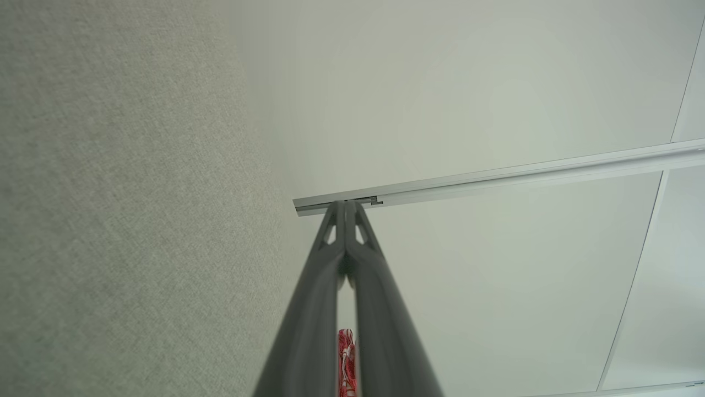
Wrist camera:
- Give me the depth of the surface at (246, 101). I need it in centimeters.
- around 35.2 cm
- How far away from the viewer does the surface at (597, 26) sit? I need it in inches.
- around 22.3 in
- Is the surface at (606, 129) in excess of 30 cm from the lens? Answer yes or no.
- yes
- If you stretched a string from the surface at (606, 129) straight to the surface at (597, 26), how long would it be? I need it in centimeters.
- around 25.1 cm
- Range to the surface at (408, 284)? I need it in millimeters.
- around 922 mm
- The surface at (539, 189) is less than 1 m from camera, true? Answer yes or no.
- yes
